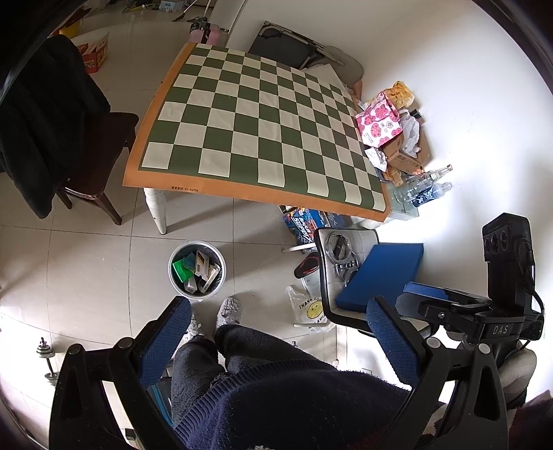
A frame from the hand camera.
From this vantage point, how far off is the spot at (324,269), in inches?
Close to 36.2 in.
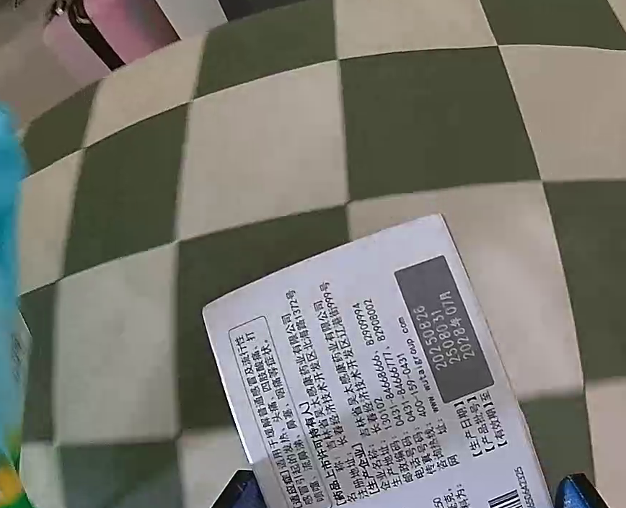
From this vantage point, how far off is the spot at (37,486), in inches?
Close to 6.4 in.
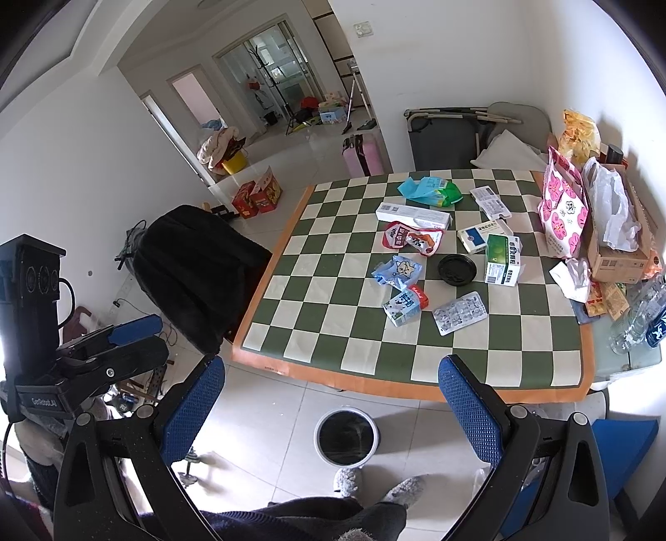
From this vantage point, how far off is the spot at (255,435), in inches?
Close to 47.1 in.
